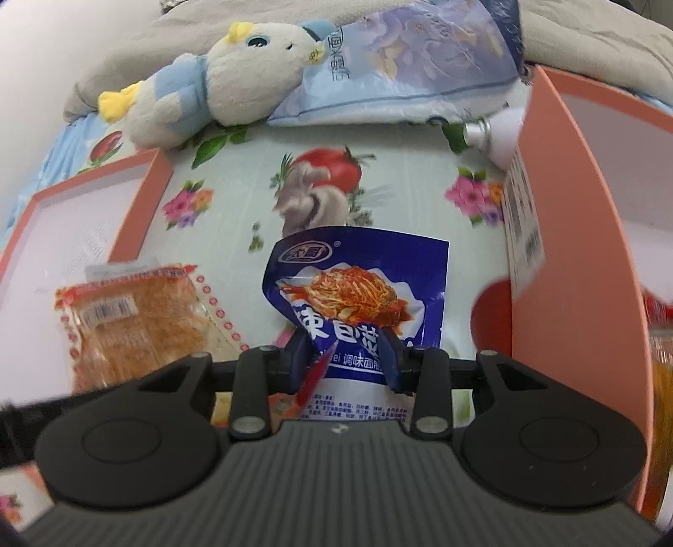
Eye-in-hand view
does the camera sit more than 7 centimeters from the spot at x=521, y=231 yes
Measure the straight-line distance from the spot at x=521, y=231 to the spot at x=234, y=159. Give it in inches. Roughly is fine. The distance is about 10 inches.
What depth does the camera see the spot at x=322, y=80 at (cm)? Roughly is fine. Close to 25 centimeters.
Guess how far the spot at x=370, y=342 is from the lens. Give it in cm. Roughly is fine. Roughly 13 centimeters.
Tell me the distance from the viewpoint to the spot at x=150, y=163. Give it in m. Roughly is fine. The camera is 0.25 meters from the spot at x=150, y=163.
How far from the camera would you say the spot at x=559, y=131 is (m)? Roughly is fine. It's 0.11 meters away.
